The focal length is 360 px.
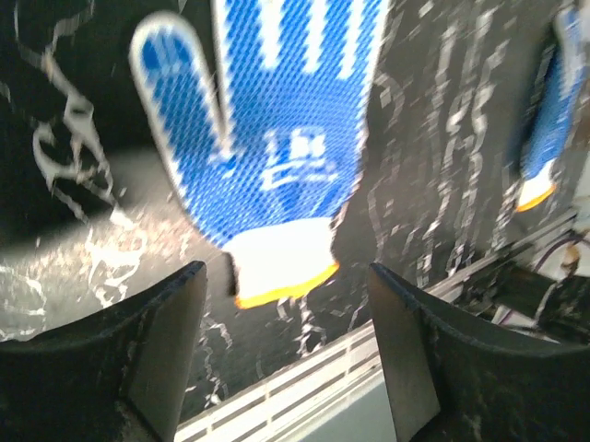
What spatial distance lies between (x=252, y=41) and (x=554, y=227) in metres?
0.649

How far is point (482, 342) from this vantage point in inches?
2.64

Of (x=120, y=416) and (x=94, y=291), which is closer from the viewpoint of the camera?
(x=120, y=416)

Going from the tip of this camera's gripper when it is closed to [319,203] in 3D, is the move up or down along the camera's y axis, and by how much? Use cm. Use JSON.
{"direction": "up", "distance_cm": 3.1}

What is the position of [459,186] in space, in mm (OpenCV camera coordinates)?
(170, -38, 357)

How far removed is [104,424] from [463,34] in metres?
0.329

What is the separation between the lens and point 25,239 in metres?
0.147

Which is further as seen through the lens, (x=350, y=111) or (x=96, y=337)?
(x=350, y=111)

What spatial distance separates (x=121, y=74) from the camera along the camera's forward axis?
148 mm

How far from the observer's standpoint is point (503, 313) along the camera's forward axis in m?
0.507

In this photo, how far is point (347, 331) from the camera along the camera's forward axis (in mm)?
321

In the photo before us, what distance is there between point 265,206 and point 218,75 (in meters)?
0.074

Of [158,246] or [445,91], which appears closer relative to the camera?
[158,246]

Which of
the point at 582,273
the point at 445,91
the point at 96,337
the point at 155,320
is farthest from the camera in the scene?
the point at 582,273

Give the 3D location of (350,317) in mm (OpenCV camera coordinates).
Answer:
(55, 82, 317)

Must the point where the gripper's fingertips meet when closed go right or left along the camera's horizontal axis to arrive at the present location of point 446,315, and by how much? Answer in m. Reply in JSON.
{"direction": "right", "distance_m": 0.040}

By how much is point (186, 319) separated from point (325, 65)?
0.516ft

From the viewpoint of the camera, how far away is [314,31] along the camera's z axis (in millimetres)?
192

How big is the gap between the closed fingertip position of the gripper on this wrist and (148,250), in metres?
0.077

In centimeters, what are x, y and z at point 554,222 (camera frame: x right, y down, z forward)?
(44.8, -0.3, 60.0)

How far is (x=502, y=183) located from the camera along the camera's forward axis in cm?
41.8

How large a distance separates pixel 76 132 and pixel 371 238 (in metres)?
0.220

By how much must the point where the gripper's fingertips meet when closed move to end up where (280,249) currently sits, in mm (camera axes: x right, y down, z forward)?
(-4, -3, 74)

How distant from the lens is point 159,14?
14.9 centimetres

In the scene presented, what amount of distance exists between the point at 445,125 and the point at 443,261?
15.5 cm

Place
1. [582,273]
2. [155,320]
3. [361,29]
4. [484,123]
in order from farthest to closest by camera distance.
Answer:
[582,273] > [484,123] > [361,29] > [155,320]

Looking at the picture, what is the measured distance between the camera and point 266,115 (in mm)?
192
